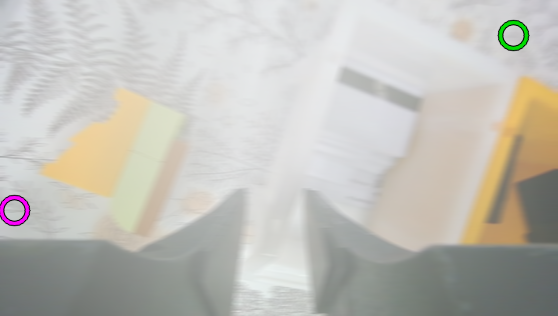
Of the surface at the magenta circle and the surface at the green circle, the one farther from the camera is the surface at the green circle.
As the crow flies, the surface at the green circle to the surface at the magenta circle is 42.1 cm.
